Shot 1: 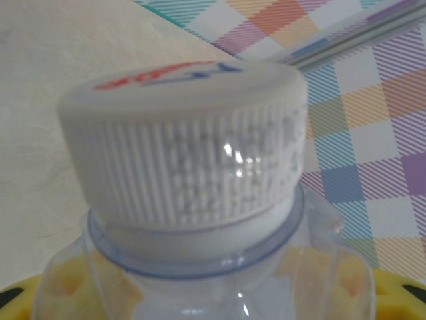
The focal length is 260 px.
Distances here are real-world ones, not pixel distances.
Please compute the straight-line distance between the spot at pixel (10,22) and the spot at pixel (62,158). 14.3 cm
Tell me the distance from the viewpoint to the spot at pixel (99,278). 7.0 cm
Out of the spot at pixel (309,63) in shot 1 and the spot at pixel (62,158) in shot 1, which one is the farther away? the spot at pixel (309,63) in shot 1
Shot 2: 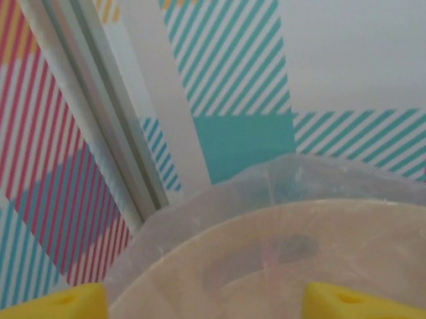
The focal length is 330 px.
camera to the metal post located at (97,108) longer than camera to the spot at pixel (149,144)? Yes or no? no
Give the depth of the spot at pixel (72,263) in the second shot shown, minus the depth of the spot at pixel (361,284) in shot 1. 22.1 cm
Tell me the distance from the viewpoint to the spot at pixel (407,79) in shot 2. 20.6 cm
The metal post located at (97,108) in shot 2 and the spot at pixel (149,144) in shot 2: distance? 6.6 cm
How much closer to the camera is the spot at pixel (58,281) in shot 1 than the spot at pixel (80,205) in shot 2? 22.9 cm
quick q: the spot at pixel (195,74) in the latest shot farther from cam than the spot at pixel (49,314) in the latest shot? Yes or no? yes
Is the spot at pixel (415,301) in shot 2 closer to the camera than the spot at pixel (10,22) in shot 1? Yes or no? yes
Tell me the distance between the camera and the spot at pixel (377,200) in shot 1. 60.0 cm
